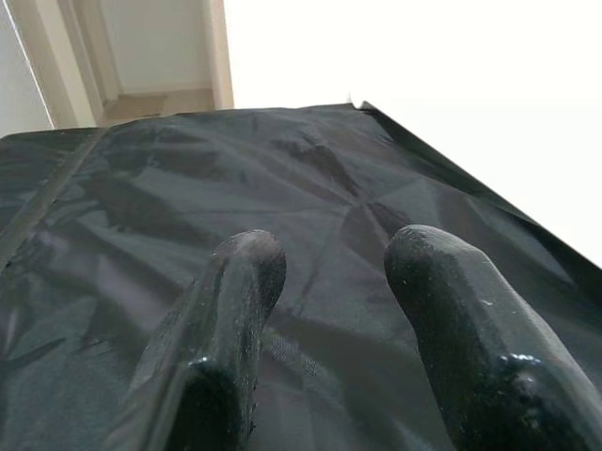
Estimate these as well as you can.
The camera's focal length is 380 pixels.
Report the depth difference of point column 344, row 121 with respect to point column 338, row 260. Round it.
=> 10 inches
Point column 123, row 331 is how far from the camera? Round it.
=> 8 inches
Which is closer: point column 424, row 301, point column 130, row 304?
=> Point column 424, row 301
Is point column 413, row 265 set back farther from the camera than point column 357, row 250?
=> No
